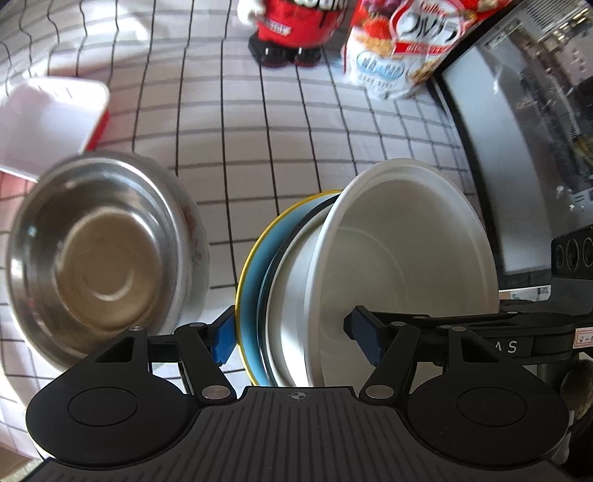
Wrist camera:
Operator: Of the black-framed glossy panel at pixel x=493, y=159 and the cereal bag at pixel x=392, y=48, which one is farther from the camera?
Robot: Farther: the black-framed glossy panel
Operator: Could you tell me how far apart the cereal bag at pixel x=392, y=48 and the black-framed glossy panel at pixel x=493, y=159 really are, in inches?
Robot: 7.8 in or so.
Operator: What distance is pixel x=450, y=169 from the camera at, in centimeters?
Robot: 34.8 cm.
